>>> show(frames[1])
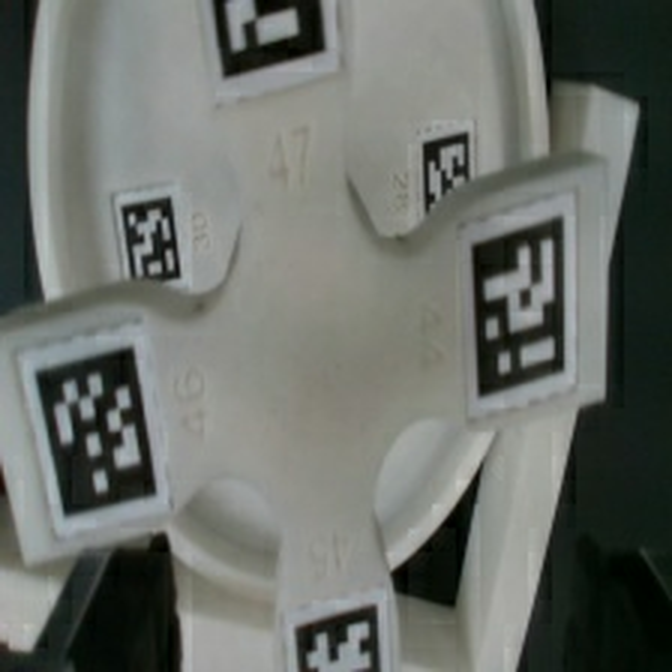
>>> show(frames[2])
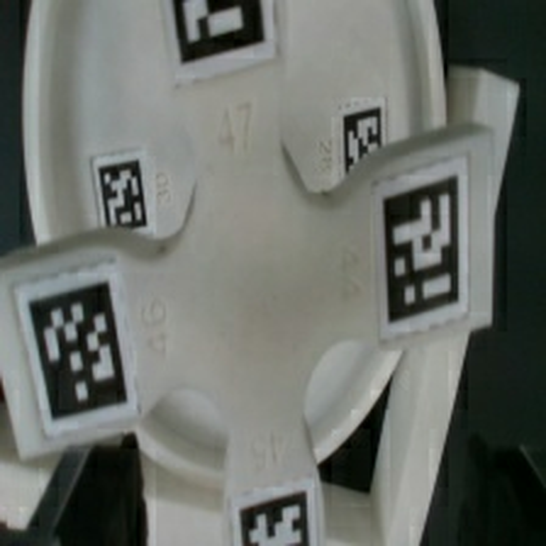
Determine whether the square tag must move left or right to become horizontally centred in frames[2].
left
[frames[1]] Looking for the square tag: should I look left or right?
right
